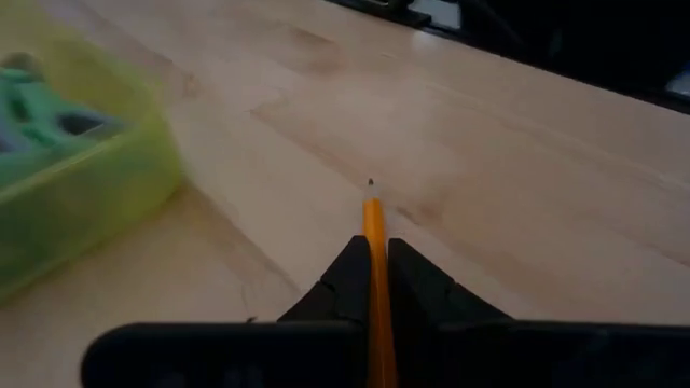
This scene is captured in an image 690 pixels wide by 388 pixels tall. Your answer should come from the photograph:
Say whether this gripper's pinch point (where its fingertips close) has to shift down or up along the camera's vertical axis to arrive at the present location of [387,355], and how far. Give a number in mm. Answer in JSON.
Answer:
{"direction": "down", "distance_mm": 19}

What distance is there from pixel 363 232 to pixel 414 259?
0.042 meters

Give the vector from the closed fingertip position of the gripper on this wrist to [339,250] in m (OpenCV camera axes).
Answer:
(-0.013, 0.000, 0.015)

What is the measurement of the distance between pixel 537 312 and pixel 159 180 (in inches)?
5.52

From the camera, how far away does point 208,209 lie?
14.0cm

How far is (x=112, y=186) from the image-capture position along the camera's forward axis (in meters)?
0.118

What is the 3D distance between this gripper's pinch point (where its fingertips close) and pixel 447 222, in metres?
0.038

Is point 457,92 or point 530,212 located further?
point 457,92

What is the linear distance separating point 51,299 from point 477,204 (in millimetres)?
154

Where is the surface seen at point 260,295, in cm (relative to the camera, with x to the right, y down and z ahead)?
(-2.8, 3.2, 11.4)

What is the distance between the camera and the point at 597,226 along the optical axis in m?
0.130

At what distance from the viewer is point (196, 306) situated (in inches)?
4.38

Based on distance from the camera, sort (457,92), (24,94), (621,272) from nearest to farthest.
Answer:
(621,272), (24,94), (457,92)

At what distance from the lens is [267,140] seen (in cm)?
17.3

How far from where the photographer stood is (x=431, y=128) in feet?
0.582

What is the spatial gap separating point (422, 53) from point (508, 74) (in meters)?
0.059

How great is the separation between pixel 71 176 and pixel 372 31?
0.231 meters

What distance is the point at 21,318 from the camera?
0.356 ft

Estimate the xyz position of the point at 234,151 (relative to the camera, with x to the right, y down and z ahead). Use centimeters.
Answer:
(-5.4, -2.2, 16.8)

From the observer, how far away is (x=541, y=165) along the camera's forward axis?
0.155m

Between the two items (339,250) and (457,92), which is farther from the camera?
(457,92)

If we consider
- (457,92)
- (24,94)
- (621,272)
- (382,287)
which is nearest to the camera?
(382,287)

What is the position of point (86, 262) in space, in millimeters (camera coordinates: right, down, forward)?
(-92, 23, 122)

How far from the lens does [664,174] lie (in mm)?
150

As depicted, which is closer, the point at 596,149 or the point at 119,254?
the point at 119,254

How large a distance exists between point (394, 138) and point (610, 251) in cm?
9.9

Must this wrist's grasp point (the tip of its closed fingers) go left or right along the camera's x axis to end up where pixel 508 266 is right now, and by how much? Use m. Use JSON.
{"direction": "right", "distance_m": 0.045}
